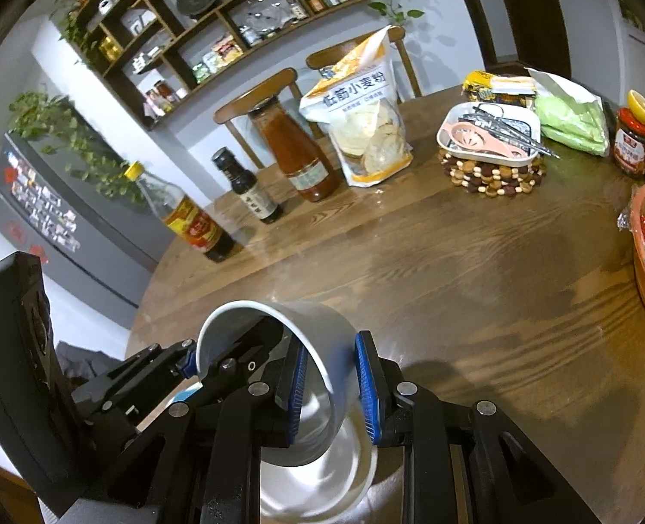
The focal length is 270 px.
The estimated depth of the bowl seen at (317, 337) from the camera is 99 millimeters.
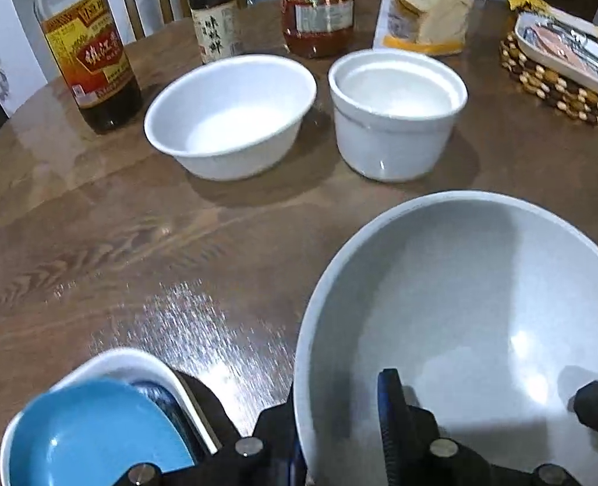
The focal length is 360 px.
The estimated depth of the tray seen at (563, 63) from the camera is 250 millimeters.
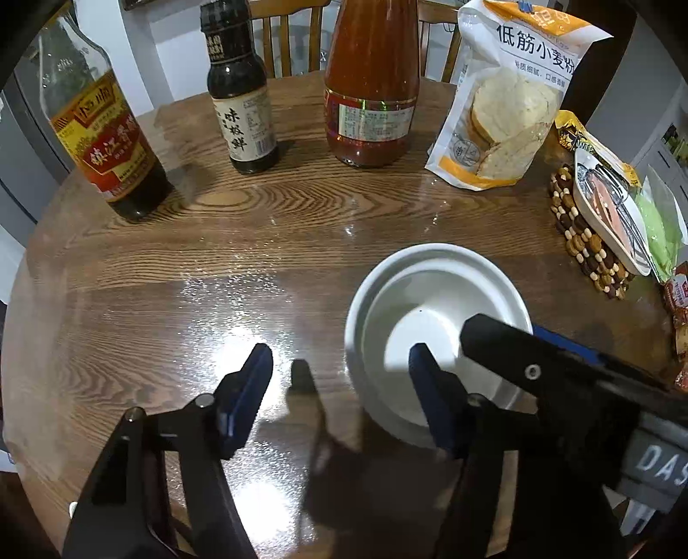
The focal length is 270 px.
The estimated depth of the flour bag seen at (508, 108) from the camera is 127 millimeters.
